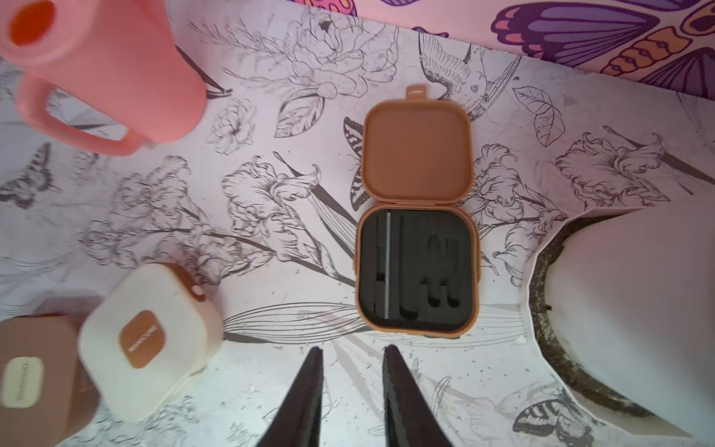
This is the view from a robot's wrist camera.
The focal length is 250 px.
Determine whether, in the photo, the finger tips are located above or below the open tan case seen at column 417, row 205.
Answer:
below
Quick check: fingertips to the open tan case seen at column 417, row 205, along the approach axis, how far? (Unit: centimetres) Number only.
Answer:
15.6
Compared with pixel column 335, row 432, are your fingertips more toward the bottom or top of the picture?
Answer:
top
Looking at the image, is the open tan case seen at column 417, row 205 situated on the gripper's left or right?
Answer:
right
